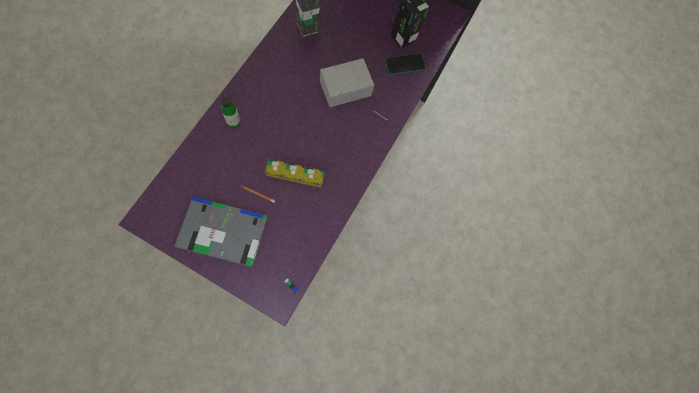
How far from the camera would you say the phone at <405, 64> is in centimetres? Tell me briefly. Answer: Roughly 159 centimeters from the viewpoint.
How far from the camera would you say the spot at pixel <59, 213> is in centimetres? Tell me briefly. Answer: Approximately 204 centimeters.
The box at <346, 82> — depth in centimetres? Tell me briefly. Answer: Somewhere near 147 centimeters.
300 centimeters: is the spot at pixel <304, 35> farther than that from the camera? (yes/no) Answer: no
